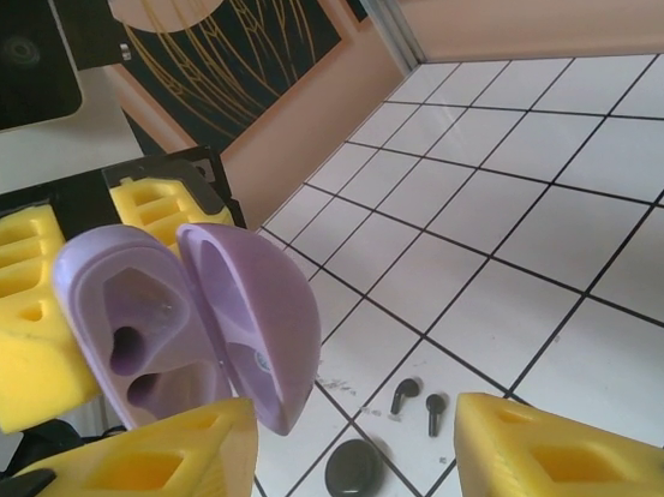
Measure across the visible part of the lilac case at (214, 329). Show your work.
Actual size ≈ 4.2 cm
Endpoints: (73, 329), (318, 329)
Size in the image = 318 - 73 = 245 px
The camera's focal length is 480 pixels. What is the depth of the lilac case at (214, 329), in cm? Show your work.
Distance from the camera = focal length · actual size / size in the image = 480 · 4.2 / 245 = 8.2 cm
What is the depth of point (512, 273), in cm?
42.7
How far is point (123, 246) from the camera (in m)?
0.080
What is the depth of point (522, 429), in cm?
7.4
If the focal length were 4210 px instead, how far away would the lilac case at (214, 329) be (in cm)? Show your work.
Distance from the camera = focal length · actual size / size in the image = 4210 · 4.2 / 245 = 72.2 cm
